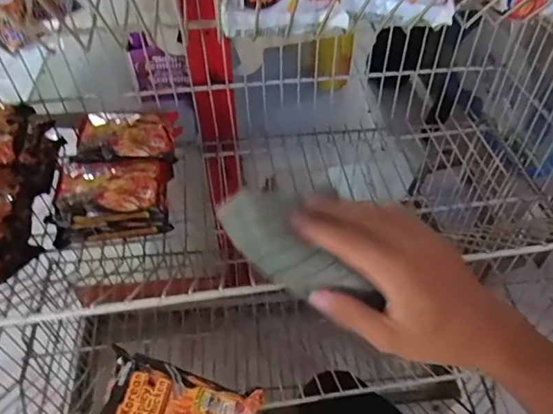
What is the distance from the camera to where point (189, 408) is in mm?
298

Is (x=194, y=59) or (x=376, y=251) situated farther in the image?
(x=194, y=59)

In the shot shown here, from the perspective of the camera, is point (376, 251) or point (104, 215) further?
point (104, 215)

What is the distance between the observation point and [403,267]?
31.2 cm

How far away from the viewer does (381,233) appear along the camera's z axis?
1.059 feet

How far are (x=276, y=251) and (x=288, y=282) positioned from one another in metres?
0.03

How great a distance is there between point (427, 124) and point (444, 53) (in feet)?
0.42

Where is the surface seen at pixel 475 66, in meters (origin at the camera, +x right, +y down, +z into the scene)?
(0.310, -0.219, 0.708)

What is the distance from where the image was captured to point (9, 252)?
0.55m

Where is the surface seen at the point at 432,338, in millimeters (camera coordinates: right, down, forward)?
(107, 90, 310)

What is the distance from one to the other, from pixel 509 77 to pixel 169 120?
0.53 metres

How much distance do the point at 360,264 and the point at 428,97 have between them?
0.51 metres

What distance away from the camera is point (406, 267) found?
31.2 cm

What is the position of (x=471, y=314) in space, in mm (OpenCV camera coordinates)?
(134, 74, 310)

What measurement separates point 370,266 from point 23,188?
0.48 meters

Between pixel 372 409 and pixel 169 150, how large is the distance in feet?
1.54

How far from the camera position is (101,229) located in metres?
0.59

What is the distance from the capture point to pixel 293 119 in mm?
753

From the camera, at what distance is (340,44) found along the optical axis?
2.146 ft

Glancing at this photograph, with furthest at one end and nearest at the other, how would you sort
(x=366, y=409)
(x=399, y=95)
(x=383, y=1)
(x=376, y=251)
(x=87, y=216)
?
(x=399, y=95) → (x=366, y=409) → (x=87, y=216) → (x=383, y=1) → (x=376, y=251)

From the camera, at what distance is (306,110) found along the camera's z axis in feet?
2.44

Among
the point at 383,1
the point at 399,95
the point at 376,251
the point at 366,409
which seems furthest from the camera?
the point at 399,95

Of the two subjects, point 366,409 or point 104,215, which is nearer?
point 104,215
